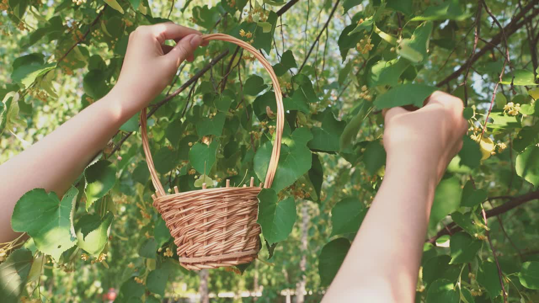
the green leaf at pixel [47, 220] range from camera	27.5 in
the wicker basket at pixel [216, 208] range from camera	28.1 in
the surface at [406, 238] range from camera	20.0 in
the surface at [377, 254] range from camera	19.7 in
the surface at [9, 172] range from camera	25.9 in
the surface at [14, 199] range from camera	26.2 in
